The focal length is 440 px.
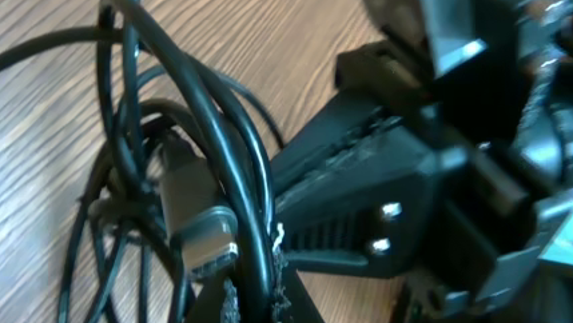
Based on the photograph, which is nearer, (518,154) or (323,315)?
(518,154)

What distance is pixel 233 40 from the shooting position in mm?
416

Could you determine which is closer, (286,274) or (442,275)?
(286,274)

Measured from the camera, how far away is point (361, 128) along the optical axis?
151 mm

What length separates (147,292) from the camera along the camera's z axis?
1.026 feet

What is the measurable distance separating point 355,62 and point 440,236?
0.237 feet

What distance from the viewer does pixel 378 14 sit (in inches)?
5.80

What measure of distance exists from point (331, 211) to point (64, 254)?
0.224 m

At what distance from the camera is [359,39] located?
1.739 feet

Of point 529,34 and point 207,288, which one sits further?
point 529,34

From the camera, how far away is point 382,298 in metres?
0.440

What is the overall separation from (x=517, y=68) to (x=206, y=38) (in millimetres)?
321

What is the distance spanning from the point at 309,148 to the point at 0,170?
0.767 feet

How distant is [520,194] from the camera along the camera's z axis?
0.431 ft

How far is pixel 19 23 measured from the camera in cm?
30.5

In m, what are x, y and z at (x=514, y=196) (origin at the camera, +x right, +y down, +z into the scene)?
(0.067, 0.010, 0.131)

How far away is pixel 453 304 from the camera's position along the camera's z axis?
0.155 m

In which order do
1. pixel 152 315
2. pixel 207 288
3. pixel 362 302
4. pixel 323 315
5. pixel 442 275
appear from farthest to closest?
1. pixel 362 302
2. pixel 323 315
3. pixel 152 315
4. pixel 442 275
5. pixel 207 288

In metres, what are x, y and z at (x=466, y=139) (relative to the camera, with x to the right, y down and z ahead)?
(0.059, -0.007, 0.145)

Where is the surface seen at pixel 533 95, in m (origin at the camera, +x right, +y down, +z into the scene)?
(0.075, -0.020, 0.134)

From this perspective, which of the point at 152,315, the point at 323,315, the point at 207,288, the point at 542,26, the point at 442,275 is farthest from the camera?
the point at 323,315

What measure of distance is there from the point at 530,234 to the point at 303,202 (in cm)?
6.7

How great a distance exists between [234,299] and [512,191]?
0.092 m
